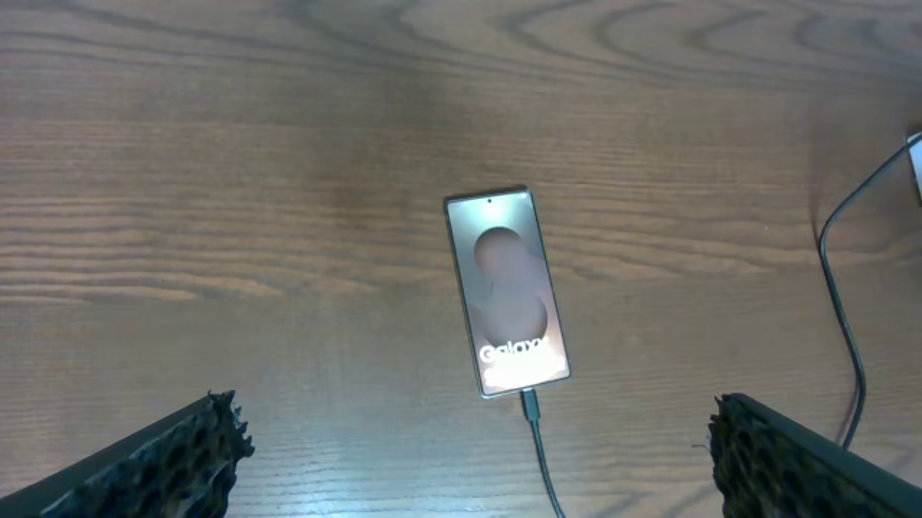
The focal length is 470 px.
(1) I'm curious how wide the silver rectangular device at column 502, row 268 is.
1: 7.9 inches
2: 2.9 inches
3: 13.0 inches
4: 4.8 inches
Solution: 2: 2.9 inches
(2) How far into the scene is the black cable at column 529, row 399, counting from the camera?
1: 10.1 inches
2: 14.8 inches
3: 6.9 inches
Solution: 2: 14.8 inches
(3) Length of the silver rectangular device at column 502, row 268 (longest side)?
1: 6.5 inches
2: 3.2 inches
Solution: 1: 6.5 inches
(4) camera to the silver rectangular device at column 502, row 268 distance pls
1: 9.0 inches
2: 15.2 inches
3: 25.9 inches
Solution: 2: 15.2 inches
